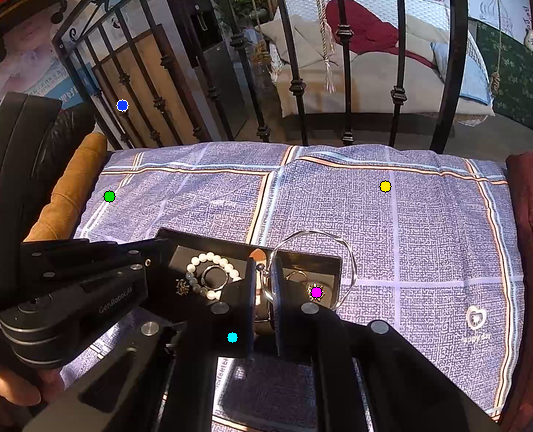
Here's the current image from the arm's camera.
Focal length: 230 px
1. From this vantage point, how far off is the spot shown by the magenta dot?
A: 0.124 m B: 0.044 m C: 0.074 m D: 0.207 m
D
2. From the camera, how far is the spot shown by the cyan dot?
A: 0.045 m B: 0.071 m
B
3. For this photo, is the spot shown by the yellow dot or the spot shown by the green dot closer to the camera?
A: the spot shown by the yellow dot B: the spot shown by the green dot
A
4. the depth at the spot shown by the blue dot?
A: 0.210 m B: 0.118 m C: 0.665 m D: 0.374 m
C
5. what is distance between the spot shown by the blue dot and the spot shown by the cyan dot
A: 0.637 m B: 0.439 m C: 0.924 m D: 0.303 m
C
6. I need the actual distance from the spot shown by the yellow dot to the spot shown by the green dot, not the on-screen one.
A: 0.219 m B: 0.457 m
B
